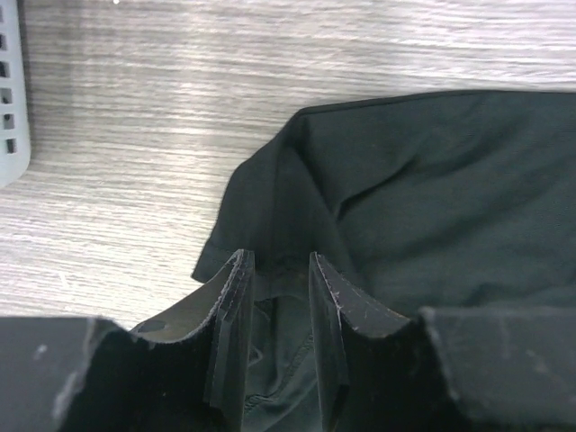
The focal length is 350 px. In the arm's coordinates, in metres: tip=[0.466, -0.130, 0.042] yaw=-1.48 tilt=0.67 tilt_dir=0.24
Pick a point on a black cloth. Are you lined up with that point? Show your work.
Black cloth: pixel (436, 197)
Going straight down, the gripper lands at: (284, 250)
Error right in the image ≈ 0.067 m
Error up in the image ≈ 0.026 m
Image right, in the arm's axes = (cos(yaw), sin(yaw)) = (cos(-1.48), sin(-1.48)) = (0.091, -0.996)
Image up, in the arm's axes = (-sin(yaw), cos(yaw)) = (0.996, 0.091)
Move = error right * image right + error up * image up = 0.067 * (0.091, -0.996) + 0.026 * (0.996, 0.091) = (0.032, -0.064) m
Goal = tip + move = (0.466, -0.130) + (0.032, -0.064) = (0.498, -0.194) m
Distance to move = sqrt(0.032^2 + (-0.064)^2) = 0.072 m
Lined up (within 0.02 m)? 0.072 >= 0.02, so no
